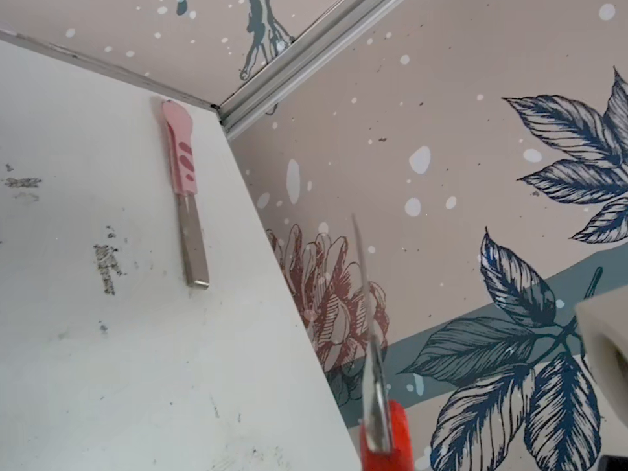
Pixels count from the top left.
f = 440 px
Operator: Estimate depth: point [275, 56].
Robot: 68.3 centimeters from the camera.
Operator: Based on this photo, what's the distance between point [177, 35] and point [275, 56]?
Robot: 17.2 centimeters or so.
Operator: Give me the range from the camera to point [455, 354].
Robot: Looks like 59.9 centimeters.
Operator: Tell me the distance from the viewpoint to point [177, 35].
Robot: Its depth is about 55.7 centimeters.
